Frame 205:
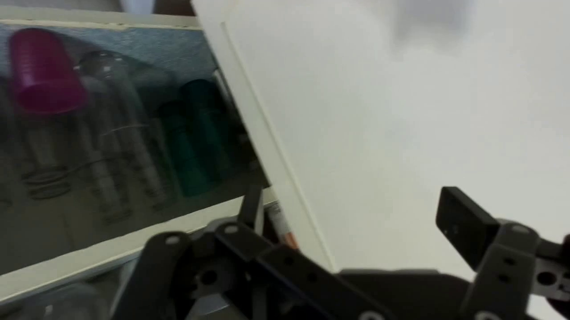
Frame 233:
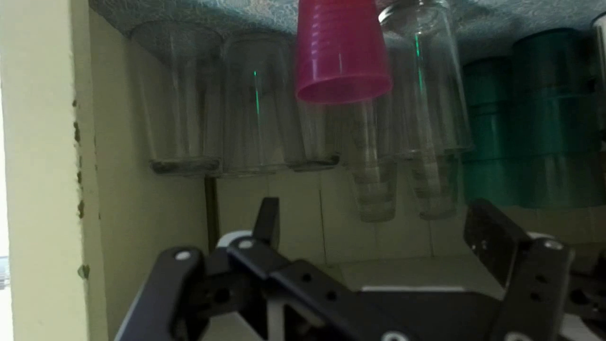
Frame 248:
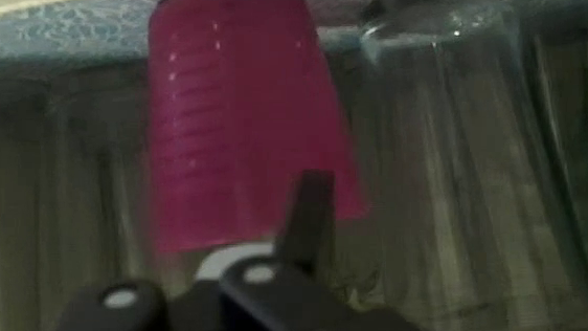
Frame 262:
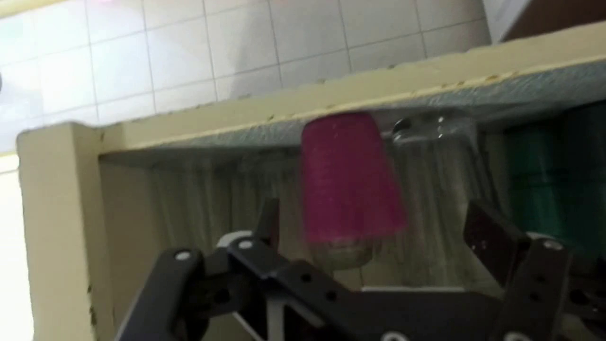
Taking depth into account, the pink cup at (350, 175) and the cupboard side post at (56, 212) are 0.20 meters apart.
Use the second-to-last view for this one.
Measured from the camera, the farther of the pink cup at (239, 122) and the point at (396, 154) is the point at (396, 154).
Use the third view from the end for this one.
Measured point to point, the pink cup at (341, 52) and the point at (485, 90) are 0.32 meters apart.
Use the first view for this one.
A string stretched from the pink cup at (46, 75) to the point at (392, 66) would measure 0.38 meters.
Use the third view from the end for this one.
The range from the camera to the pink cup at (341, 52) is 0.24 meters.
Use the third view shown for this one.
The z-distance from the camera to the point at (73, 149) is 0.37 meters.
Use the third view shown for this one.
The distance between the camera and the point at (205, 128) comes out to 0.25 meters.
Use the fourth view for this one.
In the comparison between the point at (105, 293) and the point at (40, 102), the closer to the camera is the point at (105, 293).
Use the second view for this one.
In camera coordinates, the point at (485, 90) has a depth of 0.46 meters.
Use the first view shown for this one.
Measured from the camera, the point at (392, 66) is 0.29 meters away.
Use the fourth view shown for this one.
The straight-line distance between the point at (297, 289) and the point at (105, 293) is 0.22 meters.
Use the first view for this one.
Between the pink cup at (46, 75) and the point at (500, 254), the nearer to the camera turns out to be the point at (500, 254).
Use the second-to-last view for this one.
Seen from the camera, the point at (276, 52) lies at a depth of 0.26 meters.
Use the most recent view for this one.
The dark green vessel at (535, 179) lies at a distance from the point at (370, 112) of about 0.29 meters.
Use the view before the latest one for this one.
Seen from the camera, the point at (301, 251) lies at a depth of 0.13 meters.
